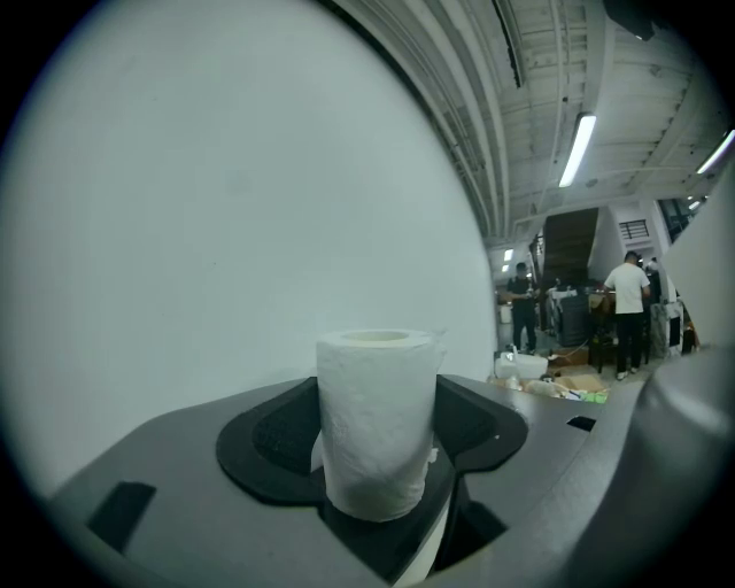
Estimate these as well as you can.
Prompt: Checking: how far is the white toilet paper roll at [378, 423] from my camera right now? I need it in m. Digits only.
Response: 0.066

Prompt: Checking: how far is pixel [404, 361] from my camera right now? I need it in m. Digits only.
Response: 0.068

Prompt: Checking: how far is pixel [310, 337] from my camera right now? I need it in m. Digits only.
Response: 0.120

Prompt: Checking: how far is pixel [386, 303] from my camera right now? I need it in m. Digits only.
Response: 0.201

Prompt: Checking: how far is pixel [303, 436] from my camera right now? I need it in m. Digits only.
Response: 0.065

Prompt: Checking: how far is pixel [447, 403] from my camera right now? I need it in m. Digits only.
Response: 0.070

